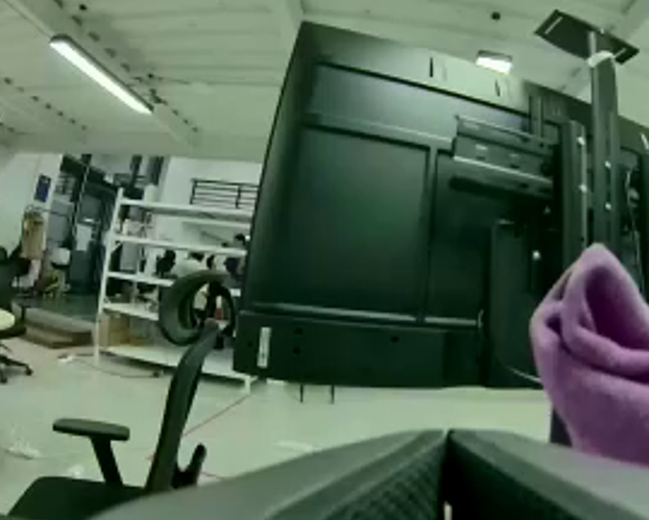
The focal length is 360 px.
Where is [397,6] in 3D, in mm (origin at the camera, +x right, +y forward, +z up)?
(365, 1921, 1557)

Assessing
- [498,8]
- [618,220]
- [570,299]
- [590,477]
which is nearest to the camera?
[590,477]

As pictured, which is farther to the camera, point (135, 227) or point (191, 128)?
point (135, 227)

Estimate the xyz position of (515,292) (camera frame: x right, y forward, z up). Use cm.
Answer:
(33.3, 57.8, -6.1)

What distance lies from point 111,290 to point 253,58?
362.8 centimetres

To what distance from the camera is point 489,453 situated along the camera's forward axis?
84mm

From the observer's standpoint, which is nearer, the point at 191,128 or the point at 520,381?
the point at 520,381

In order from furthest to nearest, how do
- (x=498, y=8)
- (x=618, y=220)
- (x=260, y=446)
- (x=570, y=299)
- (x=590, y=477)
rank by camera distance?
(x=260, y=446) > (x=498, y=8) > (x=618, y=220) > (x=570, y=299) > (x=590, y=477)

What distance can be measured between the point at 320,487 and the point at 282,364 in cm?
51.2

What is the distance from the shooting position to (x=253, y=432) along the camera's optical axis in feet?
8.960

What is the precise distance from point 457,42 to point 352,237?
7.246ft

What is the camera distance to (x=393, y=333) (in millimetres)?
567

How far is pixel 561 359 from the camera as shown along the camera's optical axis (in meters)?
0.116

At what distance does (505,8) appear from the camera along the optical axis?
166.7 cm

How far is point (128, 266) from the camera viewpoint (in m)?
5.228

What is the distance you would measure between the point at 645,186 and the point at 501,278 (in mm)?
366

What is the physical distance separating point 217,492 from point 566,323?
127mm

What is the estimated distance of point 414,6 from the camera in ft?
6.163

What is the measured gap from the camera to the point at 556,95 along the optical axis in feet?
2.233

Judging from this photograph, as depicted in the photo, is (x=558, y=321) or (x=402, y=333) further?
(x=402, y=333)

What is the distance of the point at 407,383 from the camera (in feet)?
1.825

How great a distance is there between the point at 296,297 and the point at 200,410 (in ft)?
9.887

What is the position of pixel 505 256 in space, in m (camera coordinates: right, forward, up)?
(0.320, 0.590, 0.005)
